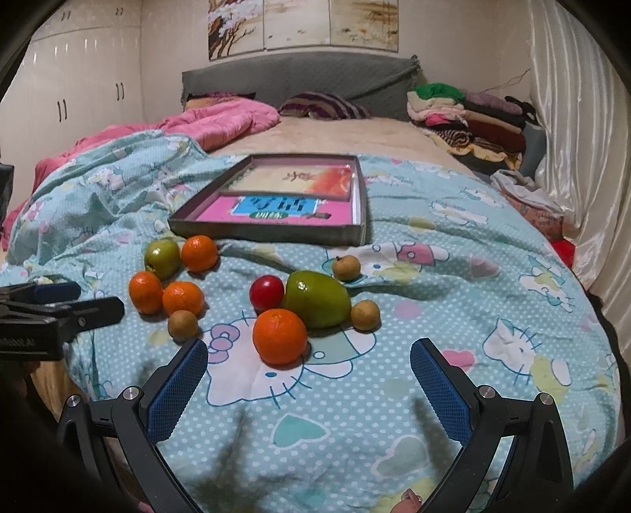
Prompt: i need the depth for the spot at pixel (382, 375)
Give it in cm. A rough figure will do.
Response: approx. 15 centimetres

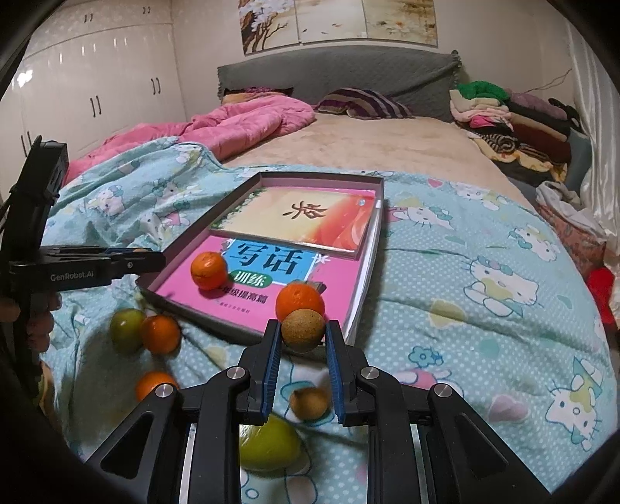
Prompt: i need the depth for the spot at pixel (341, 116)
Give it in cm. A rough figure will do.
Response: approx. 129 centimetres

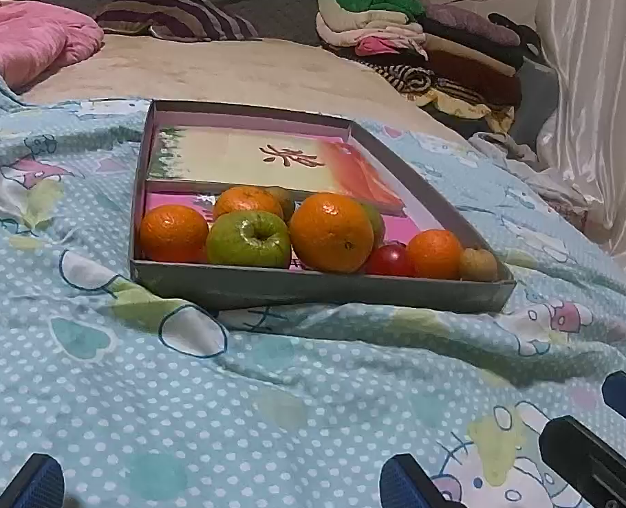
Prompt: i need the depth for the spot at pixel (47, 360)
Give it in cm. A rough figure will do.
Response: approx. 13 centimetres

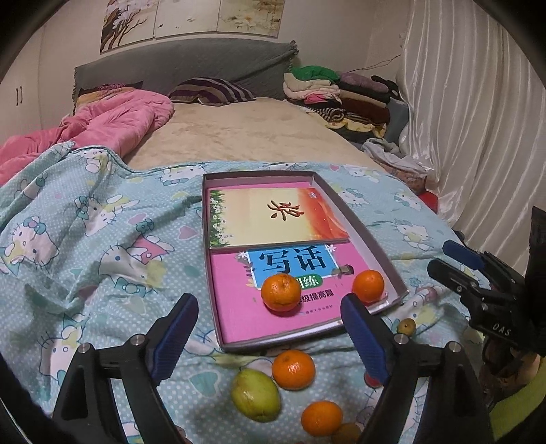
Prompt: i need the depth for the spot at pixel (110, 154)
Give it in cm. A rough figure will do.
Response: approx. 34 centimetres

